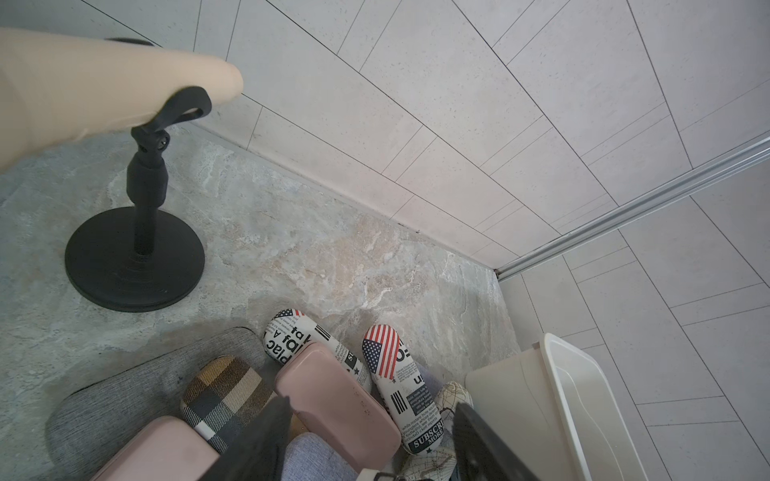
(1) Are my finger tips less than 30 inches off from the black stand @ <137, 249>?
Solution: yes
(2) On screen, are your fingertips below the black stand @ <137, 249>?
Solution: yes
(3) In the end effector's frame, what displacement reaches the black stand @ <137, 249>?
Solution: left by 9.4 inches, down by 1.3 inches and forward by 7.1 inches
